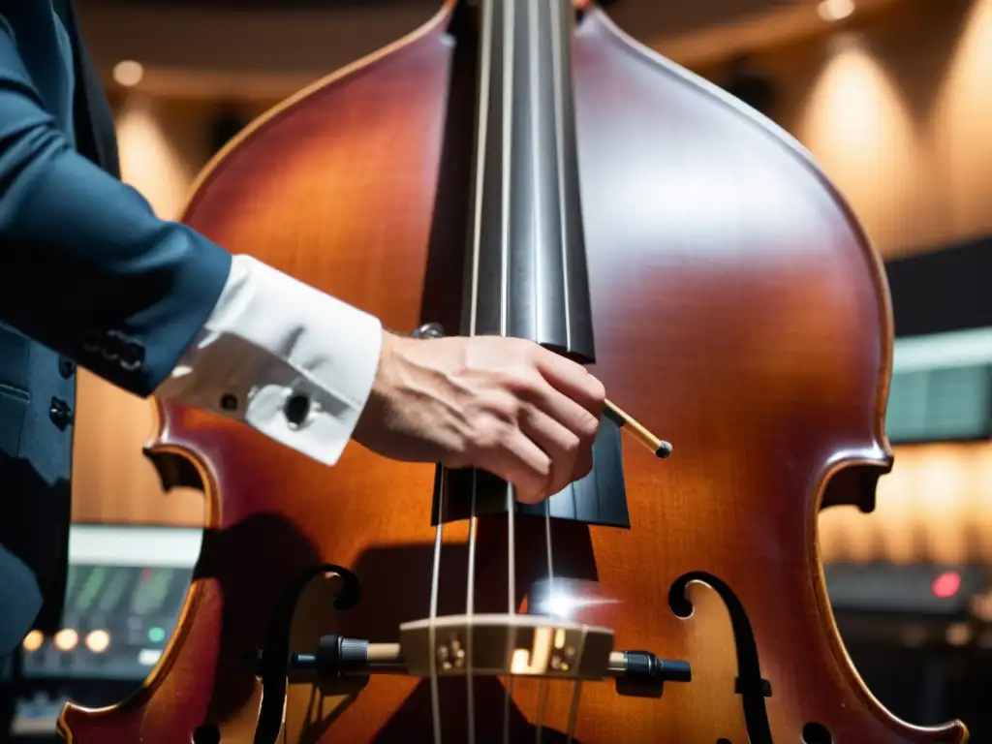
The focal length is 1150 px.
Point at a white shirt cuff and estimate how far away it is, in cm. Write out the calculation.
Pixel: (282, 360)
Opposite edges: (201, 332), (369, 389)
Size in the image = sqrt((369 - 201)^2 + (389 - 332)^2) = 177 px
Actual size: about 9.2 cm
Depth = focal length * actual size / size in the image = 1150 * 9.2 / 177 = 59.8 cm
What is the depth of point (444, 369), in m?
0.607
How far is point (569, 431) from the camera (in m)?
0.615
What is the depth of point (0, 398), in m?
0.695
